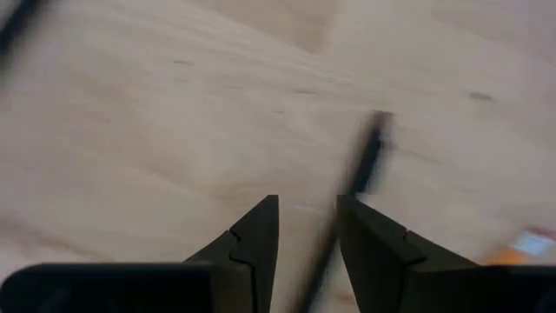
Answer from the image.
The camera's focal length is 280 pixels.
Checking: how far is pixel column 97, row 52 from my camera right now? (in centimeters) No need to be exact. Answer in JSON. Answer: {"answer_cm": 15}
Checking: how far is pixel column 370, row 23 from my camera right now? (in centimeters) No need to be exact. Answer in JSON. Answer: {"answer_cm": 16}
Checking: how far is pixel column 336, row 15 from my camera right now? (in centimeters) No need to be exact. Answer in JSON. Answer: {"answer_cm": 16}
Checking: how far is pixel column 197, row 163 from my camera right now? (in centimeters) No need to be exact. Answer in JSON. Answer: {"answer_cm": 15}
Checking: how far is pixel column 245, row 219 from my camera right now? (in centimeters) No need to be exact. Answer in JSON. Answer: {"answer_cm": 8}
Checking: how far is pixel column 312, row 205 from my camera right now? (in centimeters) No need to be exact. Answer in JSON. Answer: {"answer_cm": 15}
